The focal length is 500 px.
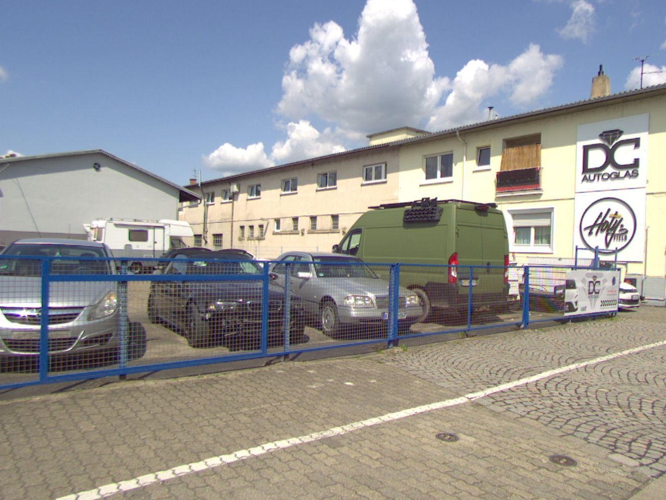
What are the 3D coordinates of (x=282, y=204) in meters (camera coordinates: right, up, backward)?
(-3.51, 3.06, -35.21)

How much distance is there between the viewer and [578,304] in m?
11.6

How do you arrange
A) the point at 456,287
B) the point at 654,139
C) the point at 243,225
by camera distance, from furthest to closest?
1. the point at 243,225
2. the point at 654,139
3. the point at 456,287

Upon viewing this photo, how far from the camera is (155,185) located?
34197mm

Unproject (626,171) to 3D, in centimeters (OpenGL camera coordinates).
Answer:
(1060, 274, -1804)

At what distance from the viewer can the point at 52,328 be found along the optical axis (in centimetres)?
525

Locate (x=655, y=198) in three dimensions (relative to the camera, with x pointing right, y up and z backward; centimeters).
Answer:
(1119, 173, -1733)

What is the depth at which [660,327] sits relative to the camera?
11297mm

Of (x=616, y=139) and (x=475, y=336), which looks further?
(x=616, y=139)

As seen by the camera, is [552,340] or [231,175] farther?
[231,175]

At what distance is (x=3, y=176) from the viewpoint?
28769mm

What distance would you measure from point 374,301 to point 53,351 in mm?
4195

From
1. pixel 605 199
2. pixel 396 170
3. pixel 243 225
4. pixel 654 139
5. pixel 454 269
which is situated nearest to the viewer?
pixel 454 269

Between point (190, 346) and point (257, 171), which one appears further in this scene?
point (257, 171)

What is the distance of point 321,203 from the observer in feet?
104

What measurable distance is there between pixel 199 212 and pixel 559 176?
3287 cm

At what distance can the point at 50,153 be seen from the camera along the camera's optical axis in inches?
1177

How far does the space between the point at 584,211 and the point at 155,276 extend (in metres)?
18.1

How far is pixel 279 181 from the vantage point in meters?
35.5

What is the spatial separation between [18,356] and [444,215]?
773 centimetres

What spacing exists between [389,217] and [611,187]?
37.2 ft

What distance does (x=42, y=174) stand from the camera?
98.4 ft

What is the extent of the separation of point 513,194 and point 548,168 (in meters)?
1.76
